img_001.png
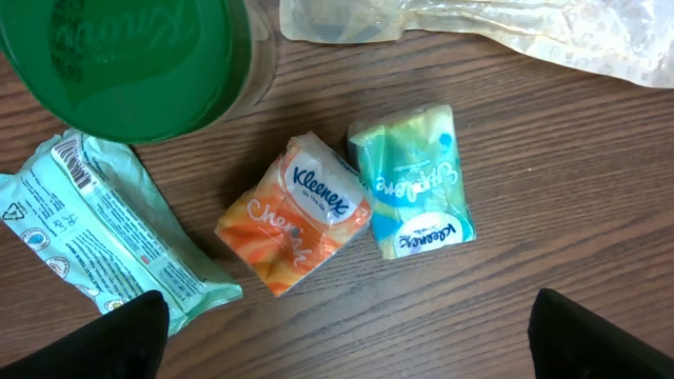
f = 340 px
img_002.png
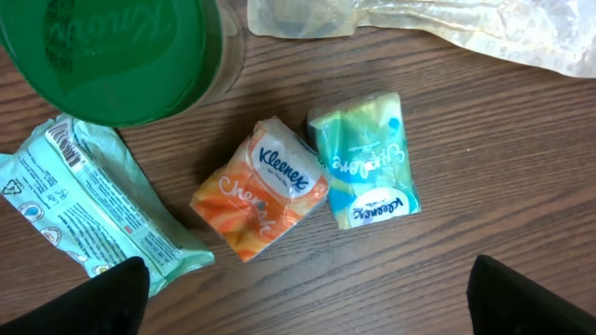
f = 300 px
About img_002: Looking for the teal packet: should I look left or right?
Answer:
left
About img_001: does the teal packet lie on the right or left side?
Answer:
left
